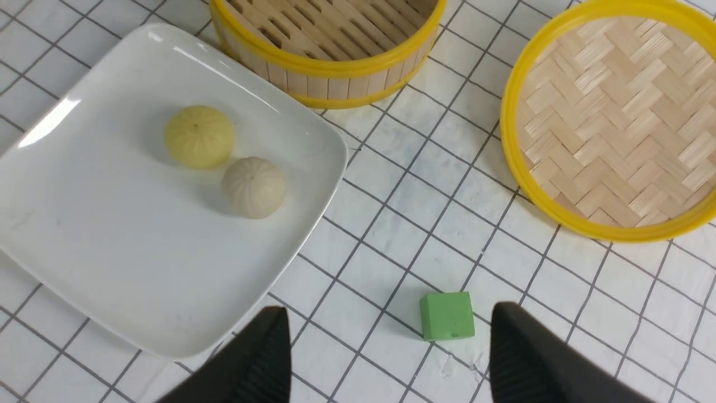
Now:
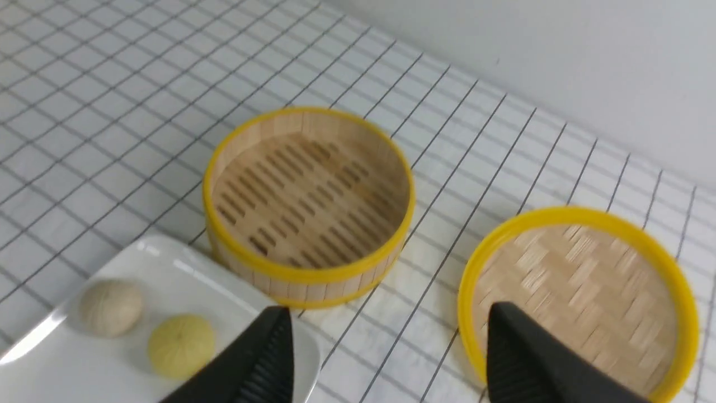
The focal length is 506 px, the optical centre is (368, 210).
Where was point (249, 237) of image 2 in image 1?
[260, 28]
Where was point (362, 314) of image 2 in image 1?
[389, 115]
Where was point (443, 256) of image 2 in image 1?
[479, 54]
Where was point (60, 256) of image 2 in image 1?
[57, 46]
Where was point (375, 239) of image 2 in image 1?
[402, 31]
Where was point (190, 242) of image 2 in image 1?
[196, 33]
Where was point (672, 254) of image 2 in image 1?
out of view
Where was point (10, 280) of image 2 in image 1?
[11, 70]
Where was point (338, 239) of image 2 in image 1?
[360, 32]
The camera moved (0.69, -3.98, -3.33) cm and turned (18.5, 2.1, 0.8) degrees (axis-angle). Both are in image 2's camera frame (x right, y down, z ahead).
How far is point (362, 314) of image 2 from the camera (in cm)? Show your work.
In image 1: (389, 115)
Lens distortion: small
Without the rotation = (389, 115) rotated by (-18.5, -2.1, -0.8) degrees = (370, 280)
Shift in y = 280 - 314 = -34 px
Pixels from centre = 280 - 210 = 70 px
Depth = (focal length · move down - pixels from centre · move ahead) / shift = (506 · (-3.98) - 70 · (-3.33)) / (-34) = (-2013.88 - (-233.1)) / (-34) = -1780.78 / (-34) = 52.4 cm
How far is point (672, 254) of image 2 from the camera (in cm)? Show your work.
In image 1: out of view, so can't triangulate
Depth ≈ 62.6 cm
